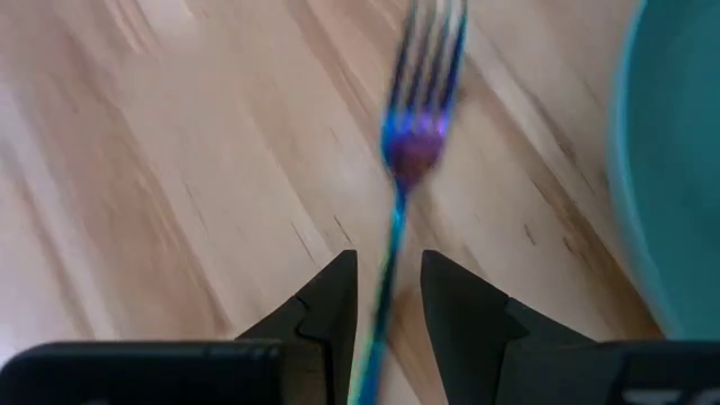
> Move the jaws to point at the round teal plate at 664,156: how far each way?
It needs 9.8 cm to the right and 2.8 cm up.
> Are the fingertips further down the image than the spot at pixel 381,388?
Nope.
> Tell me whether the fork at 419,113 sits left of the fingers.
nope
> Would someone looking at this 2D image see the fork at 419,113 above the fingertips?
Yep.
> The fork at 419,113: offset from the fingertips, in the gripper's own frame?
The TCP reaches the fork at 419,113 after a tool-frame translation of 1.2 cm to the right, 4.0 cm up and 5.2 cm forward.
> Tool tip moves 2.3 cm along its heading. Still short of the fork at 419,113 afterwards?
yep
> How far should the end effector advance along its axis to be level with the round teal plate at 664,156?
Around 3.1 cm forward.
